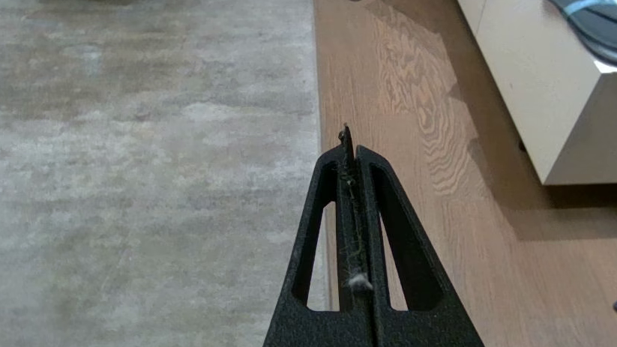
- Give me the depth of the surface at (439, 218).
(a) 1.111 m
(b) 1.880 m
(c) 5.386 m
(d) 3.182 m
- (a) 1.111 m
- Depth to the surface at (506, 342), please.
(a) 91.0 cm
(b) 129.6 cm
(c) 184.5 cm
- (a) 91.0 cm
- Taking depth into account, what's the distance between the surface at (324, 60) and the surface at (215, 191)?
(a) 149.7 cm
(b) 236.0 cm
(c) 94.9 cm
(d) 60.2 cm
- (d) 60.2 cm
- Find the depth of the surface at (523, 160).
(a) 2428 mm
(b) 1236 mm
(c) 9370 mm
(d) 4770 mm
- (b) 1236 mm
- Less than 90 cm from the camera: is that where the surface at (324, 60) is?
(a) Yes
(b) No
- (b) No
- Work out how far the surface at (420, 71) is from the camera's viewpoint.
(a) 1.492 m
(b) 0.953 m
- (a) 1.492 m
